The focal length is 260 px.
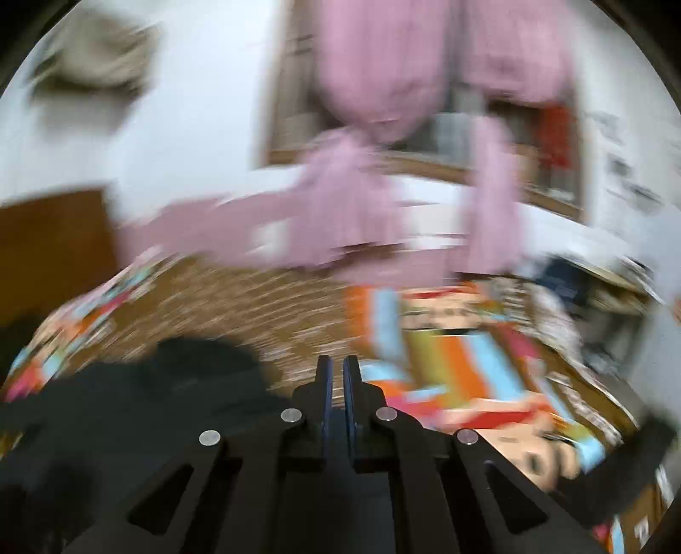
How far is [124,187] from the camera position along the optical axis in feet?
3.30

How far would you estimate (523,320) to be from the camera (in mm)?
771

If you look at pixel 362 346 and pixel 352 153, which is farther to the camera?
pixel 352 153

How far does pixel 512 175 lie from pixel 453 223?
39.0cm

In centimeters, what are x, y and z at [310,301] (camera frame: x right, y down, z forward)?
(-7.1, 1.4, 74.0)

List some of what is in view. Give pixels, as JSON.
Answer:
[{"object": "wood-framed window", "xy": [441, 139]}, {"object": "brown wooden panel", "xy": [50, 255]}]

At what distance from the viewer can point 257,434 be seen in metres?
0.07

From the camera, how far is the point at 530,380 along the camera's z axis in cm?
50.7

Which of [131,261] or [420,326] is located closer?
[420,326]

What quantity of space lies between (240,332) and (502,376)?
0.67 meters

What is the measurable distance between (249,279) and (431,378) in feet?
2.31

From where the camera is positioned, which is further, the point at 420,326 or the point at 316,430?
the point at 420,326

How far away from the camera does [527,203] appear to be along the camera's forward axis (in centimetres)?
97.3

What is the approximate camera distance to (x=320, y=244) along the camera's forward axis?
1030 millimetres

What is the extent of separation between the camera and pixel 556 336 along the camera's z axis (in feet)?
2.31

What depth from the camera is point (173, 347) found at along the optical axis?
362 millimetres

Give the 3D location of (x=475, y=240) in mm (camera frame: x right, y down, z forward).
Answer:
(614, -244, 1007)

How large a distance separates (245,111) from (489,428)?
54.70 inches
